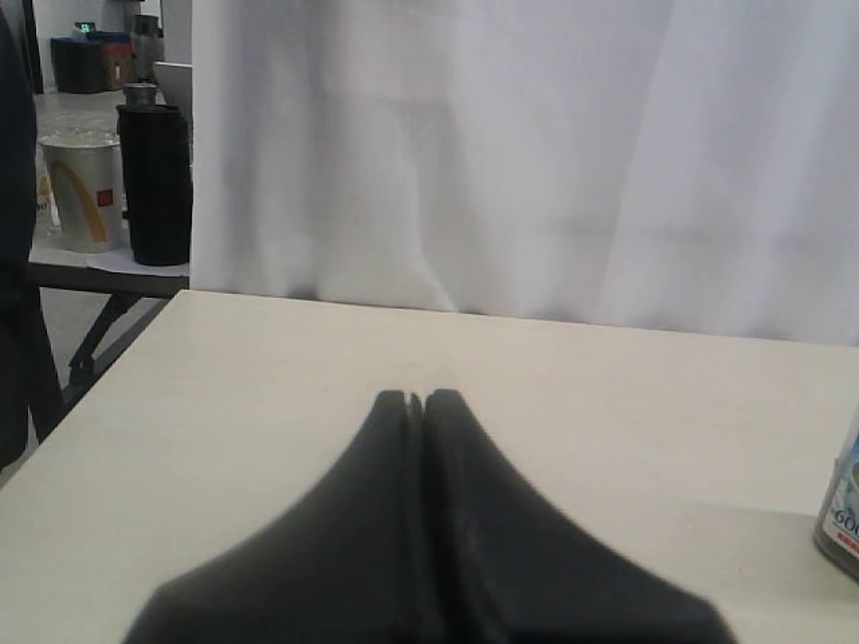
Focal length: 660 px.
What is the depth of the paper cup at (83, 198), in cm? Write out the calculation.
Physical size ≈ 14.2 cm
Edge pixels: (78, 133), (88, 252)
Size in pixels = √((88 − 78)² + (252 − 133)²) = 119 px
Depth = focal length × physical size ÷ size in pixels = 660 × 14.2 ÷ 119 = 78.8 cm
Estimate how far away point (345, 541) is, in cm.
6.8
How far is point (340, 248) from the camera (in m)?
0.68
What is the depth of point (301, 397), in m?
0.53
